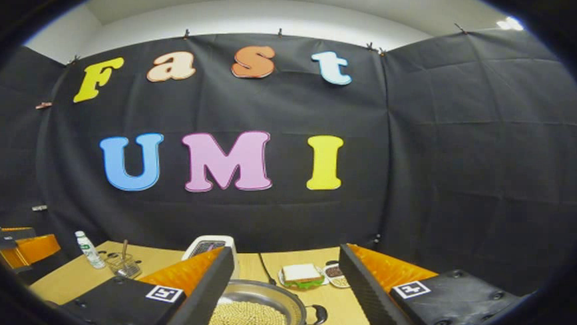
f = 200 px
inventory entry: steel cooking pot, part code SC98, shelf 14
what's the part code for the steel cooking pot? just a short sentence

the part code for the steel cooking pot is SC98.

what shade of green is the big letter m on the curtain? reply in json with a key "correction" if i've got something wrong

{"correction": "the letter m isn't green, it's pinkish purple"}

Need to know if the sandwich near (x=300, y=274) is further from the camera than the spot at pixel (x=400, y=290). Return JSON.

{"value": true}

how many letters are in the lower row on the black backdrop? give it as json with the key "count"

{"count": 3}

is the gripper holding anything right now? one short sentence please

no, the gripper's fingers are open and nothing is held between them.

